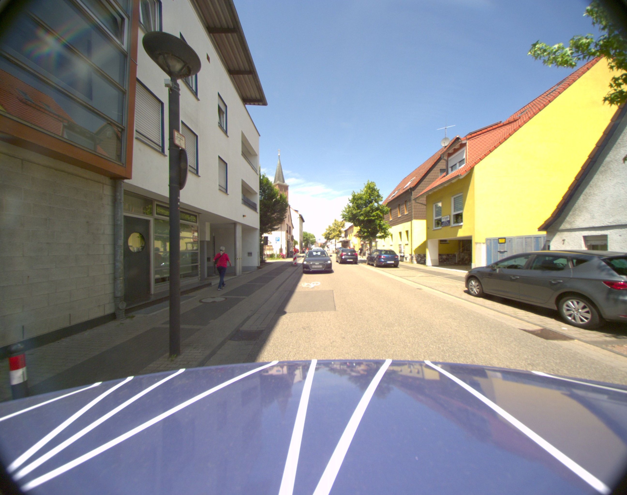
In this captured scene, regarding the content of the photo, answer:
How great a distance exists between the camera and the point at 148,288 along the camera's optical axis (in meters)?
6.38

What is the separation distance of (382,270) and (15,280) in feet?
49.9

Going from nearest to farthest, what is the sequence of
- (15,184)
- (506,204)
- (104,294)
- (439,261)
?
1. (15,184)
2. (104,294)
3. (506,204)
4. (439,261)

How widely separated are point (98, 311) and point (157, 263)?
2968 mm

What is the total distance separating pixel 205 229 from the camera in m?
11.9

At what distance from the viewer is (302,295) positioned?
26.2 ft

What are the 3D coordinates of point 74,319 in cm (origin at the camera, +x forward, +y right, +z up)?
(390, -425, -123)

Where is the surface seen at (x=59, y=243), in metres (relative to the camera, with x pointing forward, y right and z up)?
(3.68, -4.26, 0.12)

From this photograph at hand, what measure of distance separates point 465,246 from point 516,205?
7.36 m

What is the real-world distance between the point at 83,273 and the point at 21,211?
130 centimetres

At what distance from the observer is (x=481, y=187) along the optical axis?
12.1 metres

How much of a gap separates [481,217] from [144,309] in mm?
15386

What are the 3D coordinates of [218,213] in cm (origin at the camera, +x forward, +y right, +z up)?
(943, -414, 154)

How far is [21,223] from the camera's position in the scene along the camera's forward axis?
3210mm

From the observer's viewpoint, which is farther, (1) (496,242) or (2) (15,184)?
(1) (496,242)

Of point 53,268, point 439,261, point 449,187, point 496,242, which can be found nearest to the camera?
point 53,268

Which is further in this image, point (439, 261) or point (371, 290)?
point (439, 261)

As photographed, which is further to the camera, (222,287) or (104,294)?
(222,287)

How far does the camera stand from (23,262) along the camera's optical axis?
10.6 feet

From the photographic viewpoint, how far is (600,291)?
152 inches

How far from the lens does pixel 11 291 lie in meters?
3.10

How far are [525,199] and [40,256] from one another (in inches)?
719

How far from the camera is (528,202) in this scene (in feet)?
39.6
